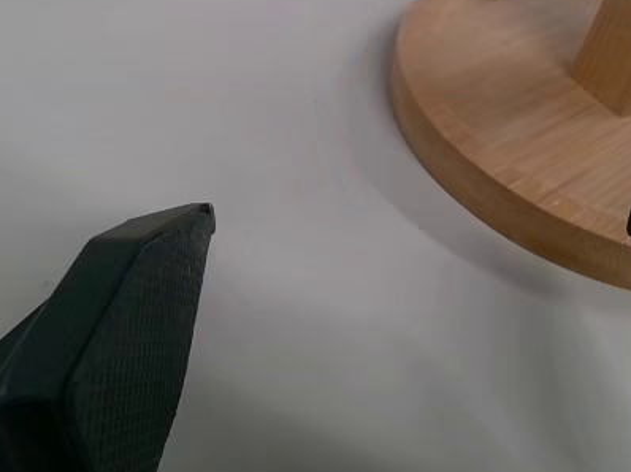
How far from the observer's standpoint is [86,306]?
6.9 centimetres

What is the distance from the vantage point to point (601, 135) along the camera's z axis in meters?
0.162

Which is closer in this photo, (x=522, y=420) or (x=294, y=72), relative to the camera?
(x=522, y=420)

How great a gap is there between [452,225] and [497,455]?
5.9 cm

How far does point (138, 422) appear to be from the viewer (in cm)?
7.6

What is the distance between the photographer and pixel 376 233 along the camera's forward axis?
0.149 metres

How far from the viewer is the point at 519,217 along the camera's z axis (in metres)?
0.143

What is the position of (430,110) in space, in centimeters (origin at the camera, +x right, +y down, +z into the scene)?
(3.0, -3.3, 15.9)

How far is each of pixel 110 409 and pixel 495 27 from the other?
0.168 metres

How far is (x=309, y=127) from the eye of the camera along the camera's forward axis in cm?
17.2

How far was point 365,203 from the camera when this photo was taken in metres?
0.155

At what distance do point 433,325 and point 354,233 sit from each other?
2.9cm

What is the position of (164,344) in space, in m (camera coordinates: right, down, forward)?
(-0.019, 0.014, 0.084)

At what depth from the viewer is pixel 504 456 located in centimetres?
11.4

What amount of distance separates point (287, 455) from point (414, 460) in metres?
0.022

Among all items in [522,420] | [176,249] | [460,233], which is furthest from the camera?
[460,233]

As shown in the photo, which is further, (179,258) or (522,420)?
(522,420)

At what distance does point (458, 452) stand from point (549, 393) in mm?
24

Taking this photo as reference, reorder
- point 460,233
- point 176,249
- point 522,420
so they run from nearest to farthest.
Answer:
point 176,249, point 522,420, point 460,233

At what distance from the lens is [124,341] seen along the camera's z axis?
0.072 m

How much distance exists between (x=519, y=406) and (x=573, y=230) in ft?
0.134

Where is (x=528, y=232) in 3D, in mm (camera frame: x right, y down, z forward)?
(50, -1, 144)
